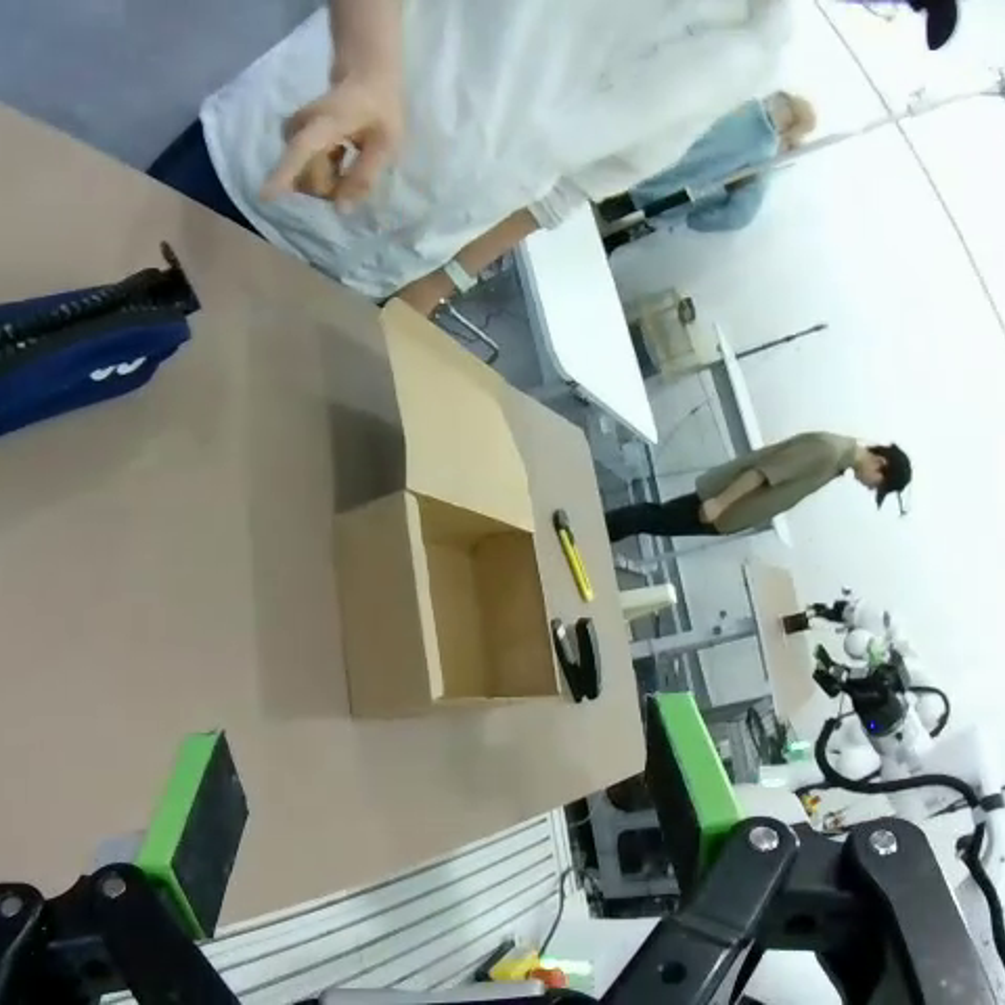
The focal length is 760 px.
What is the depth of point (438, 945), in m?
0.818
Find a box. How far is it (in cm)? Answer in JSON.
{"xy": [411, 534], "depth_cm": 63.0}
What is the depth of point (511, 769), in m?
0.819
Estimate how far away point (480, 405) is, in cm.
82.5
